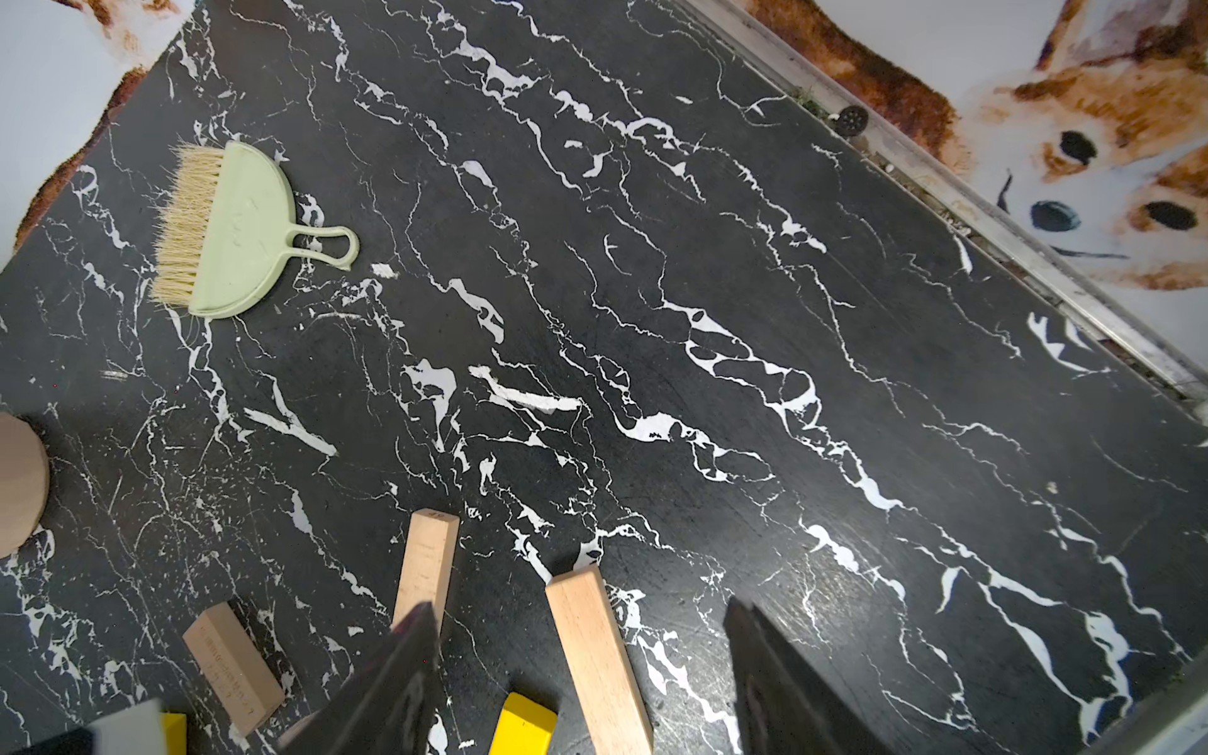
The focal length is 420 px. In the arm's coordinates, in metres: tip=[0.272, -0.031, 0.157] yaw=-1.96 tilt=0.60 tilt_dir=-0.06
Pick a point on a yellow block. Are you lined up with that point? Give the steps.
Yellow block: pixel (526, 721)
Going straight down, the gripper lands at: (645, 506)
Offset right in the image ~ -0.062 m
Offset up in the image ~ -0.107 m
Image right, in the arm's axes = (cos(yaw), sin(yaw)) = (cos(-1.96), sin(-1.96)) = (-0.379, -0.925)
Image up, in the arm's axes = (-sin(yaw), cos(yaw)) = (0.925, -0.379)
Move = offset right * image right + offset up * image up = -0.062 * (-0.379, -0.925) + (-0.107) * (0.925, -0.379) = (-0.075, 0.098) m
Target = tip + move = (0.272, -0.031) + (-0.075, 0.098) = (0.197, 0.067) m
Distance to move = sqrt((-0.075)**2 + 0.098**2) = 0.123 m
Lined up (within 0.02 m)? 0.123 >= 0.02, so no
